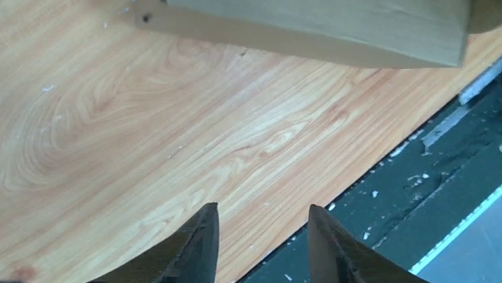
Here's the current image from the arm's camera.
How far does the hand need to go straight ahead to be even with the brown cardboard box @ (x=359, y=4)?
The approach depth from the fingertips to the brown cardboard box @ (x=359, y=4) is about 10.3 centimetres.

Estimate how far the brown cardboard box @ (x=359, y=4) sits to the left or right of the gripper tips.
In the left-right direction, the brown cardboard box @ (x=359, y=4) is displaced from the claw by 4.7 centimetres to the right.

